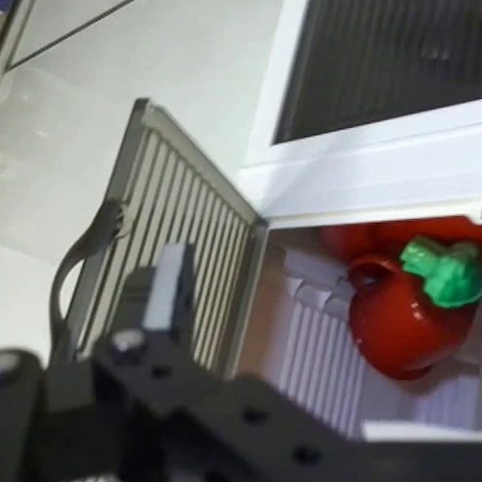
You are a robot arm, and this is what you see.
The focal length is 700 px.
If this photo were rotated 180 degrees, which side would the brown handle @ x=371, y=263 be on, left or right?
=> left
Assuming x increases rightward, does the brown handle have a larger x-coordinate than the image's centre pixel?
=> yes
